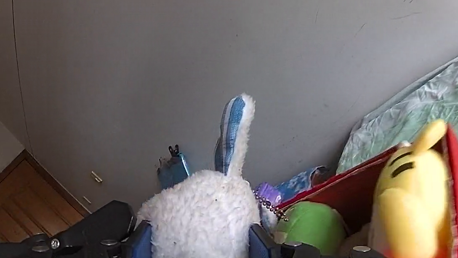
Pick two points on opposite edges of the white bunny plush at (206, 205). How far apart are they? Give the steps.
Physical size ≈ 5.4 cm
Edges: (140, 208), (256, 203)
Size in pixels = √((256 - 140)² + (208 - 203)²) = 116 px
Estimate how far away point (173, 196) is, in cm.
13.9
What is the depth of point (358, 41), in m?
0.52
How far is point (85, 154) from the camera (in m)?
1.61
